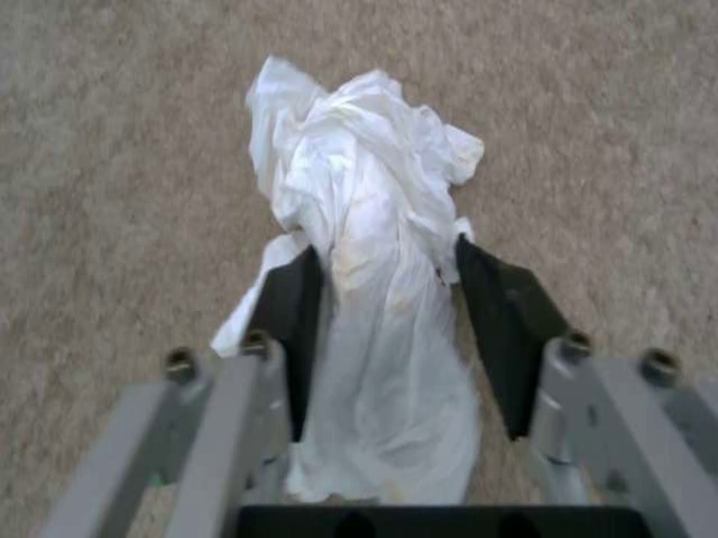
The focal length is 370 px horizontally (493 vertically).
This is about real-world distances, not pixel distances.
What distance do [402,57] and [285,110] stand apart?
0.178 feet

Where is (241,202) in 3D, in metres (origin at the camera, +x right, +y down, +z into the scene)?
(-0.045, -0.020, 0.140)

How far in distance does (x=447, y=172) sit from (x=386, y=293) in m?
0.042

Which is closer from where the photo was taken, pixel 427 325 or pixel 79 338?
pixel 427 325

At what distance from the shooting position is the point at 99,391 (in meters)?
0.131

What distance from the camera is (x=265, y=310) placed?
3.46 inches

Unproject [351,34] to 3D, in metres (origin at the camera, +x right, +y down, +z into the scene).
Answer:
(-0.003, -0.073, 0.151)

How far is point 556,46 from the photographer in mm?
143

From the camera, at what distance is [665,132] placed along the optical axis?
13.3 centimetres

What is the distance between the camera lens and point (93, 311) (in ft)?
0.447

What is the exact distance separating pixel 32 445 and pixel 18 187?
79mm

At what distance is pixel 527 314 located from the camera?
0.083 meters

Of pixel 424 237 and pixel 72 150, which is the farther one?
pixel 72 150

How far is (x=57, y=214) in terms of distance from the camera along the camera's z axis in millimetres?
145

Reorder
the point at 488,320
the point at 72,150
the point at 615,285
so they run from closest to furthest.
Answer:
the point at 488,320 < the point at 615,285 < the point at 72,150

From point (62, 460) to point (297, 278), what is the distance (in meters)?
0.104

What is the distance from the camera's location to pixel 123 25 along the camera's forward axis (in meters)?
0.160

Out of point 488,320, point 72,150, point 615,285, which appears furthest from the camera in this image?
point 72,150

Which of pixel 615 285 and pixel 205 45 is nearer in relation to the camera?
pixel 615 285

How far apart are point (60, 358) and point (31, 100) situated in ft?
0.288

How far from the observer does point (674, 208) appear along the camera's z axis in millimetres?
127

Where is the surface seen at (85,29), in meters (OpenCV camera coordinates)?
(-0.122, -0.080, 0.162)

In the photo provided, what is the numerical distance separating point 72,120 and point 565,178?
198mm
